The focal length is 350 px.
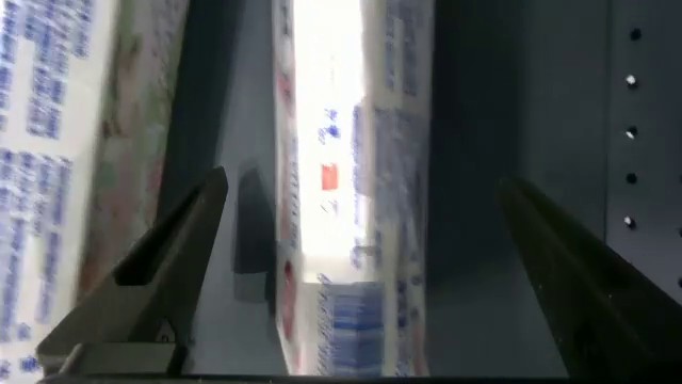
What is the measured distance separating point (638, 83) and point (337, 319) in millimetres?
195

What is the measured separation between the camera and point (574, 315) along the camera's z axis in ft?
0.273

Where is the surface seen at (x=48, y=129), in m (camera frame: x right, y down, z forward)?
(-0.067, -0.015, 0.081)

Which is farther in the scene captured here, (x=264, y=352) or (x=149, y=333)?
(x=264, y=352)

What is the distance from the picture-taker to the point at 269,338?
0.529 feet

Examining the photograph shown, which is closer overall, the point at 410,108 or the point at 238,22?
the point at 410,108

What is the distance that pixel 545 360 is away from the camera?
0.201 m

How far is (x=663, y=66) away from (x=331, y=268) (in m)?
0.191

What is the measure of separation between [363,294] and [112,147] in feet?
0.262

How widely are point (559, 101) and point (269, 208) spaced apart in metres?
0.164

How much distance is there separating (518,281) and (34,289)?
0.208 meters

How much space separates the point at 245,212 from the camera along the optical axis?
0.503 feet

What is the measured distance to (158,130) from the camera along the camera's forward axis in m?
0.133

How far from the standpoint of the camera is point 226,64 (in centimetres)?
14.7

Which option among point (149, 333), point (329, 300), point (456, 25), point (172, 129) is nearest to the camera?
point (149, 333)

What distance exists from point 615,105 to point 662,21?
0.040 metres

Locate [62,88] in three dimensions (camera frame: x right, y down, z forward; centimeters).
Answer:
(-6.6, -2.5, 8.3)

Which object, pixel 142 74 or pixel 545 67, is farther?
pixel 545 67

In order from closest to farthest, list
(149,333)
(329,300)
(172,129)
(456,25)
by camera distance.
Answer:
(149,333)
(329,300)
(172,129)
(456,25)

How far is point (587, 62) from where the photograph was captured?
0.185 m

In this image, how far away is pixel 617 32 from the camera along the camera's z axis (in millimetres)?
183

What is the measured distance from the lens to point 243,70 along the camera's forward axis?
0.148 meters

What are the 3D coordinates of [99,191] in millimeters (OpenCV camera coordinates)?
(-62, -1, 90)
